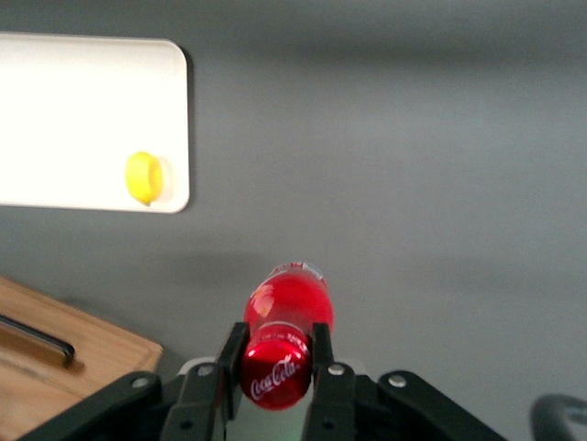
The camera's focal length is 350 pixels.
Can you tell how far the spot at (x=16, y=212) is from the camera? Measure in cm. 59.3 cm.
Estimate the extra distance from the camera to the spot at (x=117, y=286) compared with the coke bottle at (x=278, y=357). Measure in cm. 49.5 cm.
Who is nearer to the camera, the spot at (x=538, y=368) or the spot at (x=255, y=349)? The spot at (x=255, y=349).
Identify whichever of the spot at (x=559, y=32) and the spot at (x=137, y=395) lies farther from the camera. The spot at (x=559, y=32).
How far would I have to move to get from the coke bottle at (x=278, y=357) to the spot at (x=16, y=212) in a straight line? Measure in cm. 66.4 cm.
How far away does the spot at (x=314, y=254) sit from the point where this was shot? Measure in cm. 60.4 cm.
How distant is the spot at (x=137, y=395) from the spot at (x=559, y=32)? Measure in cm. 69.1 cm.
